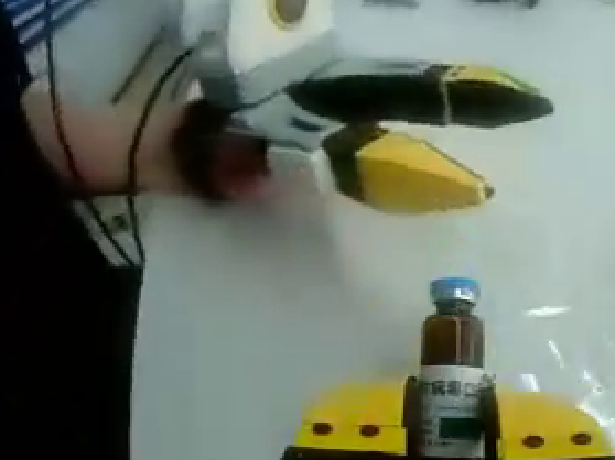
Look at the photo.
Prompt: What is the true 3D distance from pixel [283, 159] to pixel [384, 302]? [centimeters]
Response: Somewhere around 8.3 cm.

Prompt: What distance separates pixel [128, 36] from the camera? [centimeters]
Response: 263.8 cm from the camera.

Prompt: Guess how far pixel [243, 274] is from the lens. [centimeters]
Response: I'd estimate 26.8 cm.

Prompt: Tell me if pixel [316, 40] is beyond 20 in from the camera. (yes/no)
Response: No.

